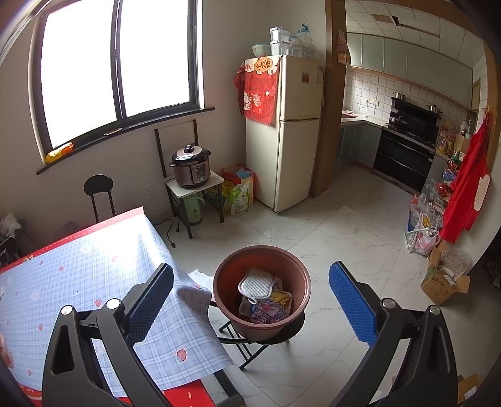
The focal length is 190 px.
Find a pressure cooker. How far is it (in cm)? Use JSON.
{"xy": [190, 161], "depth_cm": 123.3}
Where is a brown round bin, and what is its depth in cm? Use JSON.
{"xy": [275, 260], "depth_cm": 57.8}
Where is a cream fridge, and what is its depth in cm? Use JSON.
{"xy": [282, 149], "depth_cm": 141.4}
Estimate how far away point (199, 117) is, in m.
1.487
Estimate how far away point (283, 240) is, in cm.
155.1
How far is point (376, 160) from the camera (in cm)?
247.5
